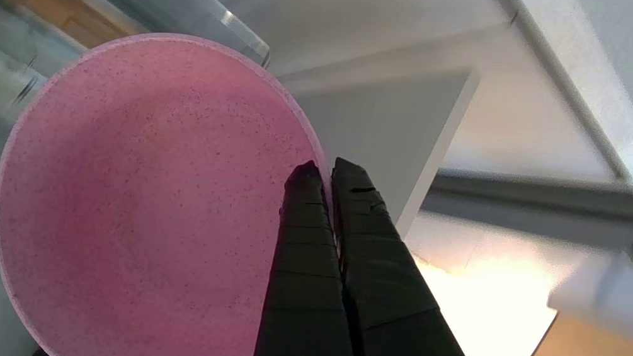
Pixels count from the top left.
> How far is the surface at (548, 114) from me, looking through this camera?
Around 53.9cm.
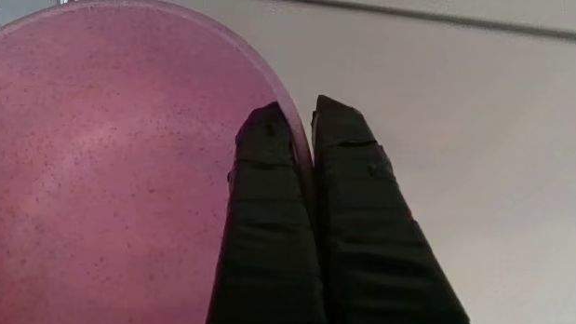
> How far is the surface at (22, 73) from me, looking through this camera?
Around 15.8cm.
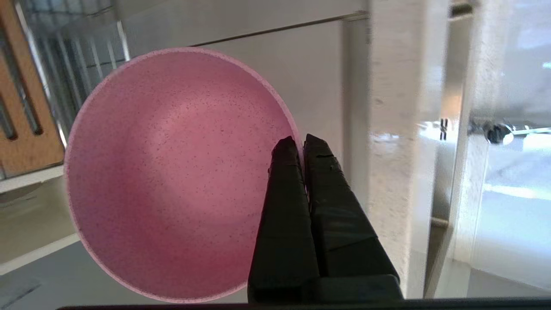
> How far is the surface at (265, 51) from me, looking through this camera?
Around 29.4cm.
